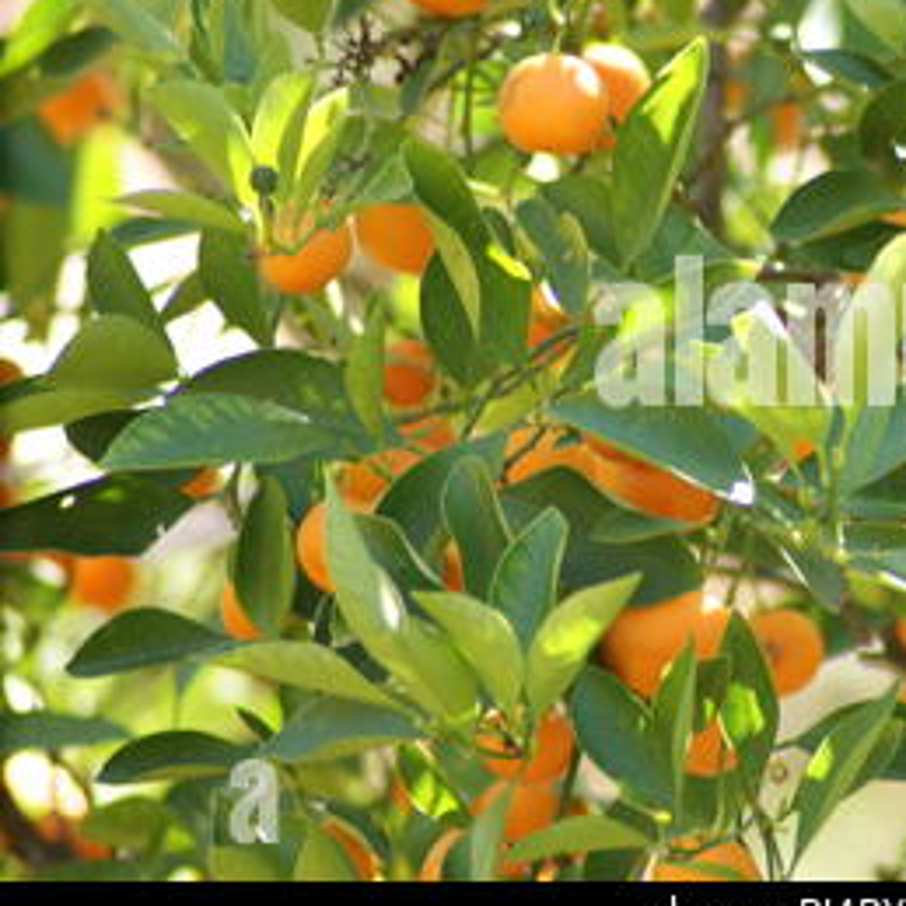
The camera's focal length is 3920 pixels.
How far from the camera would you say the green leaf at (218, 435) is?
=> 116.3 centimeters
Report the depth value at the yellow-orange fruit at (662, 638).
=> 122.2 centimeters
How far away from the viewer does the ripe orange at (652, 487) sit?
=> 121.0 centimeters
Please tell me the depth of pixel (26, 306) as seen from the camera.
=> 150.8 centimeters
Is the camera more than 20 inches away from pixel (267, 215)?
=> yes
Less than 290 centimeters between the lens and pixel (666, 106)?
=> yes
